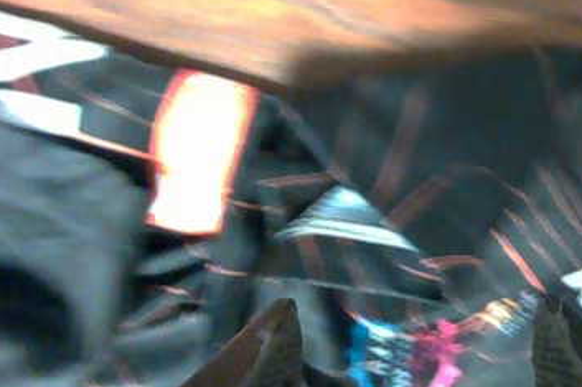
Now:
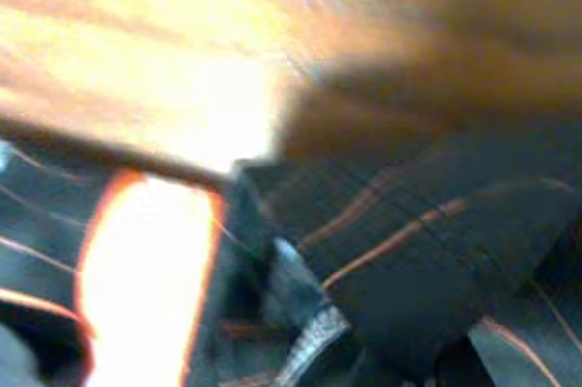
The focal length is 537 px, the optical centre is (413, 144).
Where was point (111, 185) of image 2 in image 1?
[178, 72]
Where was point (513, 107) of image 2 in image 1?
[443, 38]
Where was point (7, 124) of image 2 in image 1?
[100, 35]
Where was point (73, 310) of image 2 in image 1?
[150, 154]
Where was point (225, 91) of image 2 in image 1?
[256, 19]
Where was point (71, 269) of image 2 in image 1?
[152, 126]
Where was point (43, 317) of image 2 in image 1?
[129, 158]
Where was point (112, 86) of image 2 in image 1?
[179, 12]
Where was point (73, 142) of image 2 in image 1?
[147, 49]
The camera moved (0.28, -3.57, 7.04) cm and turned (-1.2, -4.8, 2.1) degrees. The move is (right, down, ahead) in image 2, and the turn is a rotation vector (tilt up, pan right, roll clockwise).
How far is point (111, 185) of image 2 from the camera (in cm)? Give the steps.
Same point in image 1: (178, 72)
Lens distortion: small
Without the rotation = (178, 72) rotated by (1.2, 4.8, -2.1) degrees = (227, 71)
Parallax in x = 227 - 111 = 116 px
Pixels from centre = 227 - 413 = -186 px
Depth = (focal length * move right - pixels from centre * move ahead) / parallax = (537 * 0.28 - (-186) * 7.04) / 116 = (150.36 - (-1309.44)) / 116 = 1459.8 / 116 = 12.6 cm
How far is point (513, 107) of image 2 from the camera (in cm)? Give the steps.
Same point in image 1: (443, 38)
Lens distortion: small
Without the rotation = (443, 38) rotated by (1.2, 4.8, -2.1) degrees = (484, 23)
Parallax in y = 23 - 107 = -84 px
Pixels from centre = 23 - 144 = -121 px
Depth = (focal length * move down - pixels from centre * move ahead) / parallax = (537 * (-3.57) - (-121) * 7.04) / (-84) = (-1917.09 - (-851.84)) / (-84) = -1065.25 / (-84) = 12.7 cm
